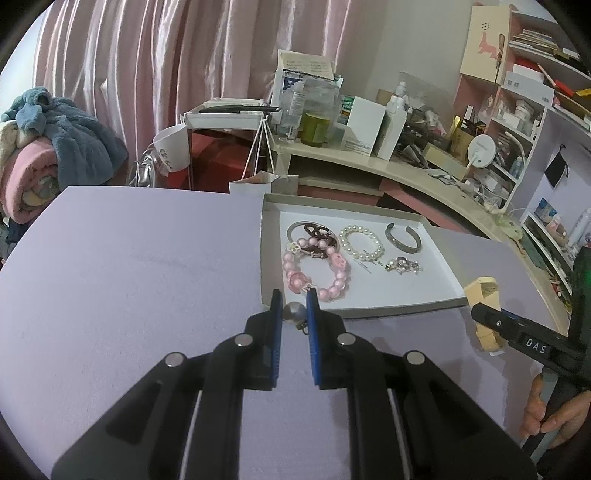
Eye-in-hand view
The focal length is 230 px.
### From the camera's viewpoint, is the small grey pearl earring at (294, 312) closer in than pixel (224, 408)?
No.

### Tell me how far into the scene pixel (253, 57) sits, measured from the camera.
That's 0.67 m.

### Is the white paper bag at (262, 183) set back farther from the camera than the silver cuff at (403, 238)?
Yes.

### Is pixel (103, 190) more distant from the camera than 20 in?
No.

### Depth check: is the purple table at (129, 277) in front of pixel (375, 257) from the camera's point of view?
Yes.

